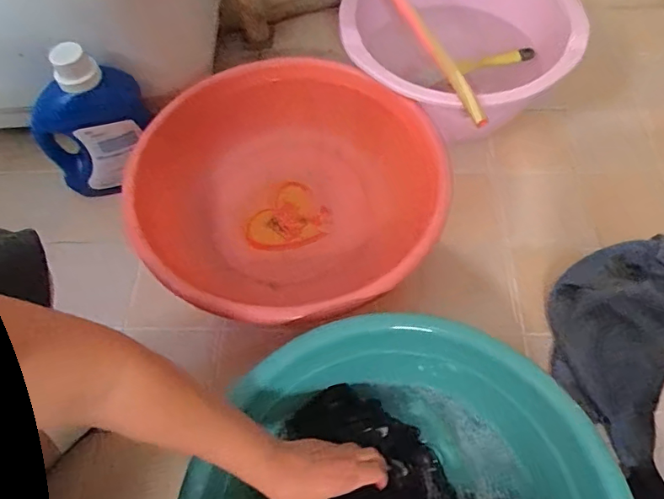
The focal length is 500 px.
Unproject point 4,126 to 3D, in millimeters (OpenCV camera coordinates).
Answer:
(-583, -218, 891)

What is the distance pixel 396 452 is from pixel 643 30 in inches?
41.79

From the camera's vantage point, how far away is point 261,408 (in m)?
0.558

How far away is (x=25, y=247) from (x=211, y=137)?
1.485 ft

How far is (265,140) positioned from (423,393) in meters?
0.467

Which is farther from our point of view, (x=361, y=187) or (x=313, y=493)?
(x=361, y=187)

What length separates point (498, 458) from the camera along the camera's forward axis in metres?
0.612

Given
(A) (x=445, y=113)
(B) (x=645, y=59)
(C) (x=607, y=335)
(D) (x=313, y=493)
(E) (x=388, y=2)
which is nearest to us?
(D) (x=313, y=493)

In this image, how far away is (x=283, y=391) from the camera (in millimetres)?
564

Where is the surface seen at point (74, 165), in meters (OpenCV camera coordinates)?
(-0.442, -0.144, 0.859)

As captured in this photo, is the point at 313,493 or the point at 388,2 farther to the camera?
the point at 388,2

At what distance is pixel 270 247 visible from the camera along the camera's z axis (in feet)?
2.508

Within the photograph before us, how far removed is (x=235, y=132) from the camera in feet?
2.679

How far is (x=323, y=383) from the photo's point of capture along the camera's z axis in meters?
0.615

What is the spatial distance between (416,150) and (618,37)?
2.082 ft

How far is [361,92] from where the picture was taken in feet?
2.642

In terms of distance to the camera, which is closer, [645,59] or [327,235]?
[327,235]

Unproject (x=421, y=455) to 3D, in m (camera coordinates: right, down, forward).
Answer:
(0.108, 0.248, 0.601)

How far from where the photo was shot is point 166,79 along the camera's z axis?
90.1 cm

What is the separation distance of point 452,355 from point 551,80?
0.493m

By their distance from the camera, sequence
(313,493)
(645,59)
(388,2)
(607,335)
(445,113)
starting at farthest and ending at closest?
(645,59) → (388,2) → (445,113) → (607,335) → (313,493)

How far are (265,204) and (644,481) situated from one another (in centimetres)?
62.5

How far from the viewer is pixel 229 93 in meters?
0.809
